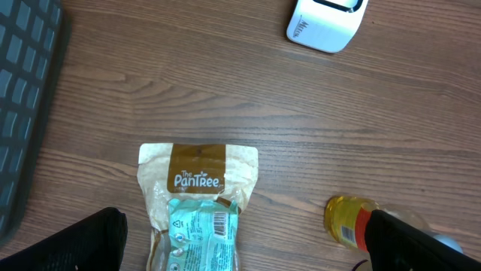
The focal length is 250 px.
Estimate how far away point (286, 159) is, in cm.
34.8
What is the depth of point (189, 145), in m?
0.324
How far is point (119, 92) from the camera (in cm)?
34.1
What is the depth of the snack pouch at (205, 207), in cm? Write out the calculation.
Physical size ~ 12.0 cm
Endpoints: (146, 207), (246, 207)
Size in pixels = 246 - 146 = 100 px
Depth = focal length * physical size / size in pixels = 250 * 12.0 / 100 = 30.0 cm
